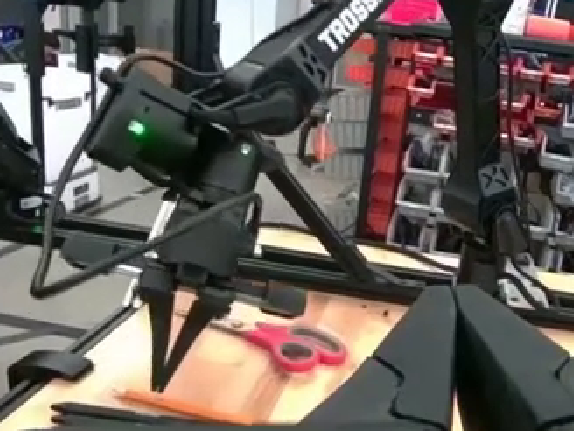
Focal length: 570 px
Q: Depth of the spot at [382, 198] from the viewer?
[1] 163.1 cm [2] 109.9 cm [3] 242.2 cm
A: [3]
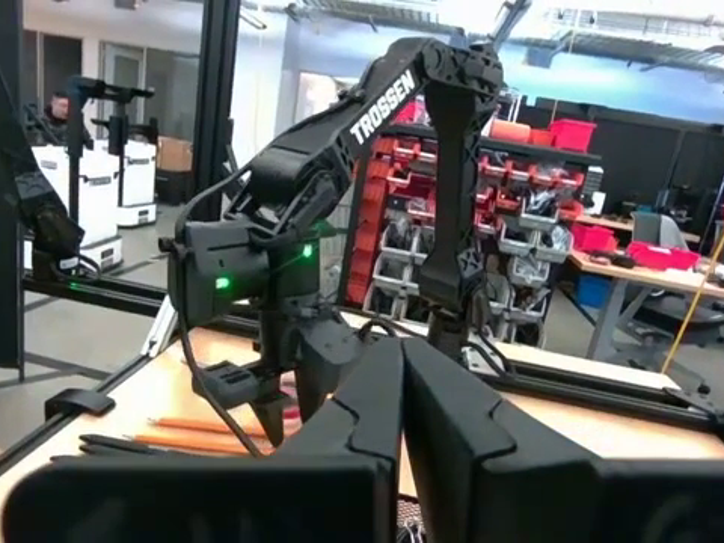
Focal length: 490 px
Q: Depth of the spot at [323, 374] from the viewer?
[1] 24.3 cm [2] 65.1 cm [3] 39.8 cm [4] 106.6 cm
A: [3]
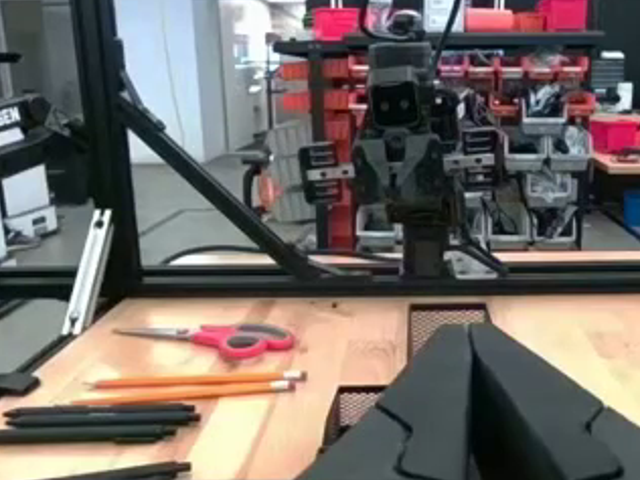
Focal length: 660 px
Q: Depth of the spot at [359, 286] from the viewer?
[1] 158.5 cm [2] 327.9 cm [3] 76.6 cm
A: [3]
